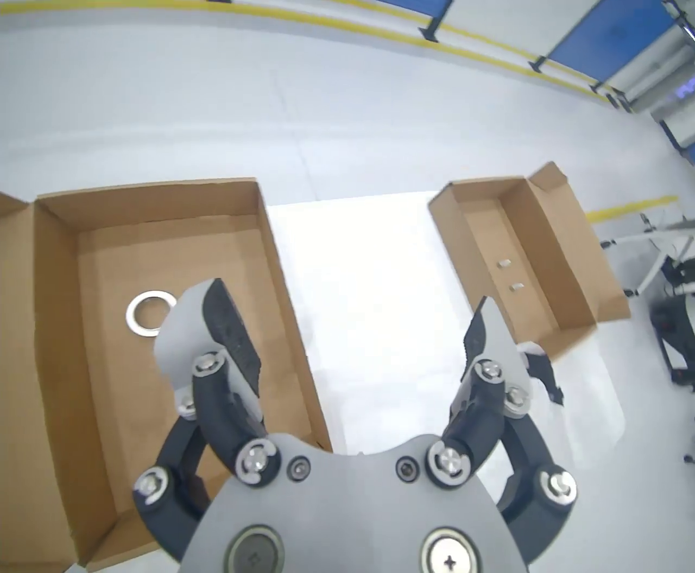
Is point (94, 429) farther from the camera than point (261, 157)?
Nope
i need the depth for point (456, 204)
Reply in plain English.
About 41.9 centimeters.
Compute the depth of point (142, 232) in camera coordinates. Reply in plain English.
It's roughly 31.2 centimeters from the lens.
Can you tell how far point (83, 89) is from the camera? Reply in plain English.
About 92.5 centimeters from the camera.
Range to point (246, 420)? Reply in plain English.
About 7.4 centimeters from the camera.
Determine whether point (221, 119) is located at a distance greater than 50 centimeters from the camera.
Yep
